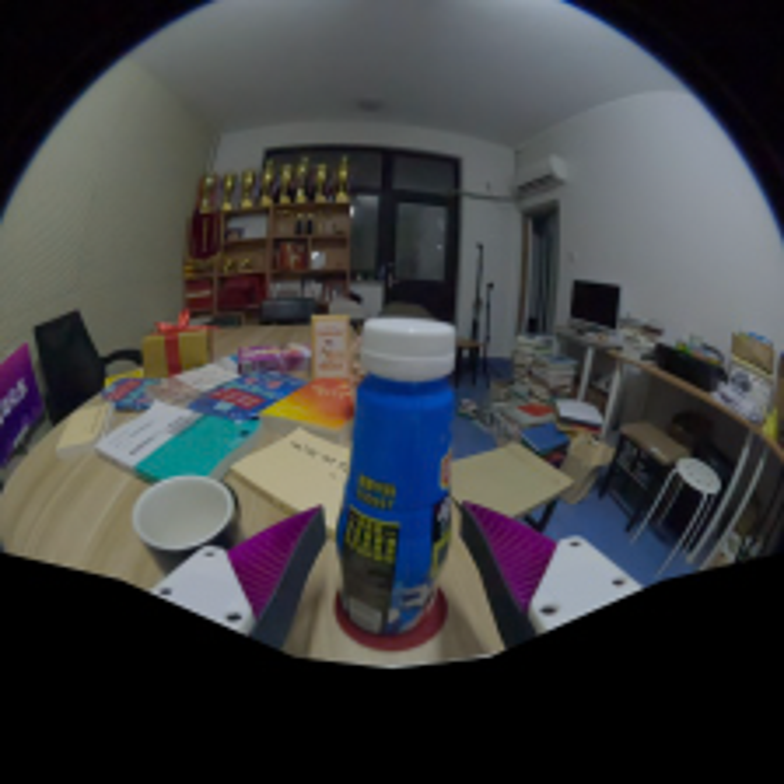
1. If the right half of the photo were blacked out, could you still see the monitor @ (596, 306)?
no
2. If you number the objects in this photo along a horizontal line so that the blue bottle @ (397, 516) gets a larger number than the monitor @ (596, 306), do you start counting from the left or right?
right
